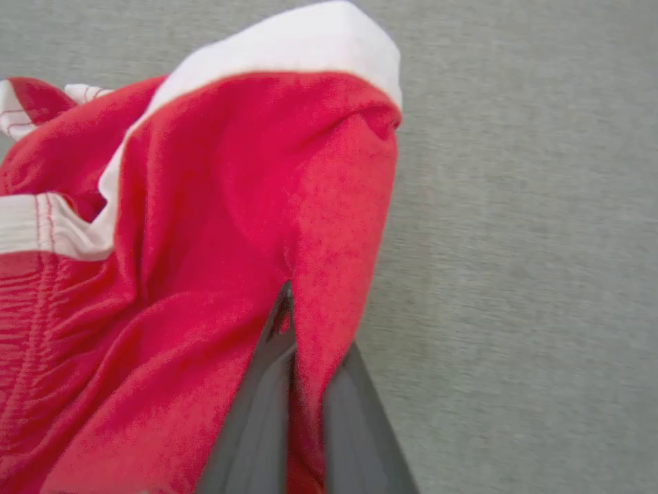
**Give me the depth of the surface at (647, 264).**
roughly 15.2 centimetres

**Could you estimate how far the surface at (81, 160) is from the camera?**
roughly 10.9 centimetres

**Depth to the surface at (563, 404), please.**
roughly 14.2 centimetres

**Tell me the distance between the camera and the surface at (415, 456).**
roughly 13.8 centimetres

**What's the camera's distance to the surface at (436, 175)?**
roughly 15.0 centimetres

